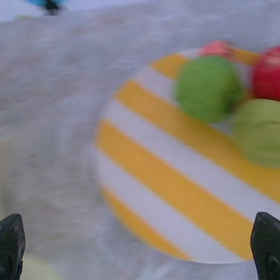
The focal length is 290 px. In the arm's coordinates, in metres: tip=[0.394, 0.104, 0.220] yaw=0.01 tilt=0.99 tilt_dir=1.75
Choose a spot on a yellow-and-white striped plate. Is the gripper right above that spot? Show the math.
Yellow-and-white striped plate: pixel (188, 190)
Spot straight below the gripper: (192, 266)
Error right in the picture: about 0.005 m
Error up in the picture: about 0.071 m
Picture right, in the arm's axes = (cos(yaw), sin(yaw)) = (cos(0.01), sin(0.01)) = (1.000, 0.010)
Picture up, in the arm's axes = (-sin(yaw), cos(yaw)) = (-0.010, 1.000)
Move = error right * picture right + error up * picture up = 0.005 * (1.000, 0.010) + 0.071 * (-0.010, 1.000) = (0.004, 0.071) m
Target = tip + move = (0.394, 0.104) + (0.004, 0.071) = (0.398, 0.175) m
Distance to move = sqrt(0.004^2 + 0.071^2) = 0.071 m
Lined up (within 0.02 m)? 0.071 >= 0.02, so no
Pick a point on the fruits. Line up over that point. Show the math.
Fruits: pixel (239, 120)
Spot straight below the gripper: (192, 266)
Error right in the picture: about 0.062 m
Error up in the picture: about 0.123 m
Picture right, in the arm's axes = (cos(yaw), sin(yaw)) = (cos(0.01), sin(0.01)) = (1.000, 0.010)
Picture up, in the arm's axes = (-sin(yaw), cos(yaw)) = (-0.010, 1.000)
Move = error right * picture right + error up * picture up = 0.062 * (1.000, 0.010) + 0.123 * (-0.010, 1.000) = (0.061, 0.124) m
Target = tip + move = (0.394, 0.104) + (0.061, 0.124) = (0.455, 0.228) m
Distance to move = sqrt(0.061^2 + 0.124^2) = 0.138 m
Lined up already (within 0.02 m)? 0.138 >= 0.02, so no
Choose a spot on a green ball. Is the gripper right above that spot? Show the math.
Green ball: pixel (210, 88)
Spot straight below the gripper: (192, 266)
Error right in the picture: about 0.038 m
Error up in the picture: about 0.151 m
Picture right, in the arm's axes = (cos(yaw), sin(yaw)) = (cos(0.01), sin(0.01)) = (1.000, 0.010)
Picture up, in the arm's axes = (-sin(yaw), cos(yaw)) = (-0.010, 1.000)
Move = error right * picture right + error up * picture up = 0.038 * (1.000, 0.010) + 0.151 * (-0.010, 1.000) = (0.036, 0.151) m
Target = tip + move = (0.394, 0.104) + (0.036, 0.151) = (0.430, 0.255) m
Distance to move = sqrt(0.036^2 + 0.151^2) = 0.155 m
Lined up (within 0.02 m)? 0.155 >= 0.02, so no
